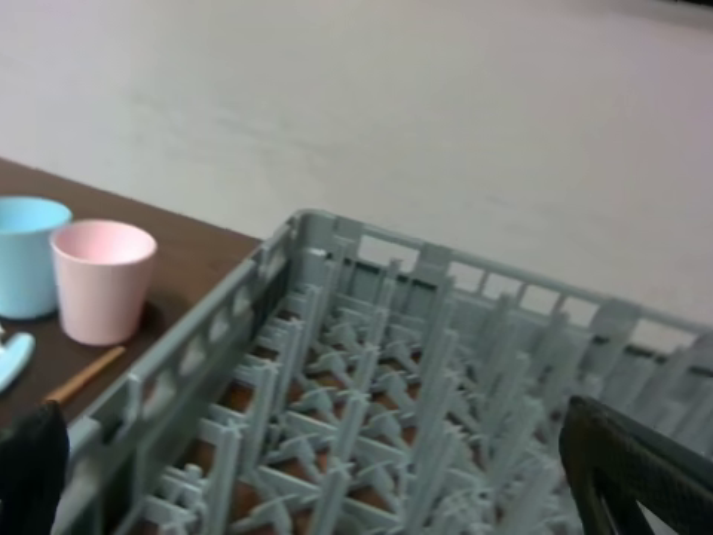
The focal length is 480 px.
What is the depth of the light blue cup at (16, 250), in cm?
40.5
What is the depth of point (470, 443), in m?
0.368
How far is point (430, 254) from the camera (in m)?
0.498
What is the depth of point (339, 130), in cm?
58.3
